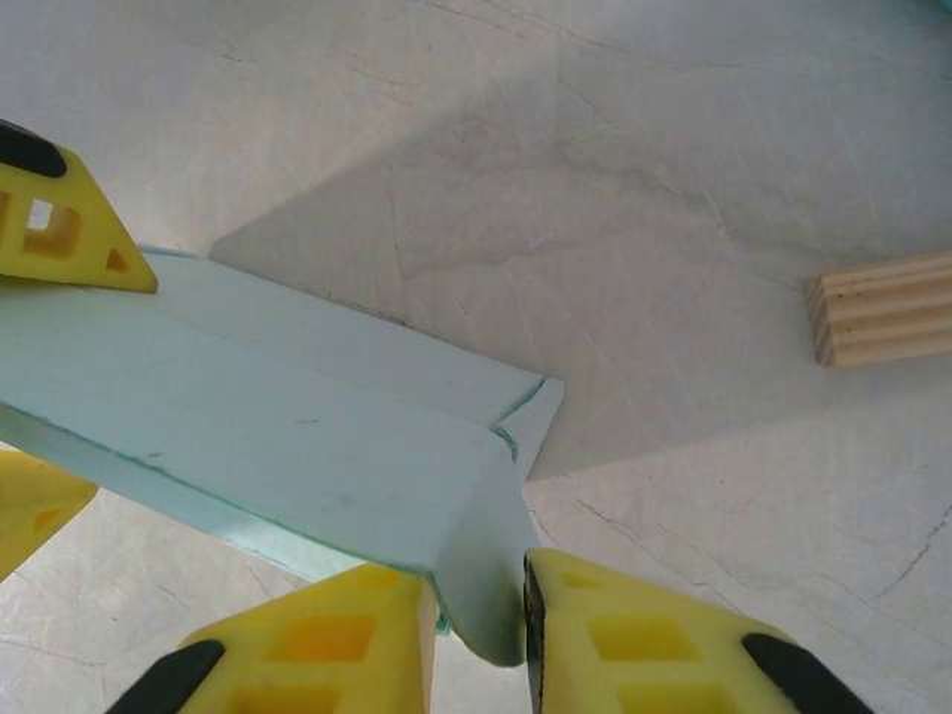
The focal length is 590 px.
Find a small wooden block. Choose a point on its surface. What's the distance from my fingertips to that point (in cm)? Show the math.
Where the fingertips would meet: at (478, 579), depth ≈ 9.3 cm
Small wooden block: at (884, 311), depth ≈ 17.1 cm
Ahead = object depth − fingertip depth = 17.1 − 9.3 = 7.8 cm
Right of the fingertips ≈ 12.1 cm
Down from the fingertips ≈ -4.9 cm
Total distance = √(ahead² + right² + down²) = √(7.8² + 12.1² + (-4.9)²) = 15.2 cm
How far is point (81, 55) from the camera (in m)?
0.24
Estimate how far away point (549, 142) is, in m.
0.20
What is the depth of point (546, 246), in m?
0.21
